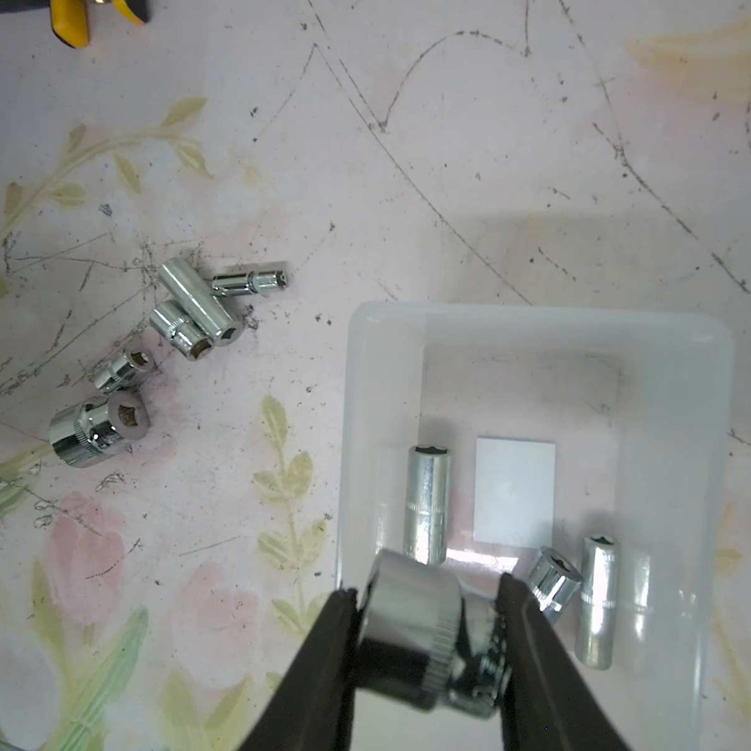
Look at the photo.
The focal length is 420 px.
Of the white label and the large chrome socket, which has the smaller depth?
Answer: large chrome socket
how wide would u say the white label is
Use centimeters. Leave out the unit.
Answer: 3.6
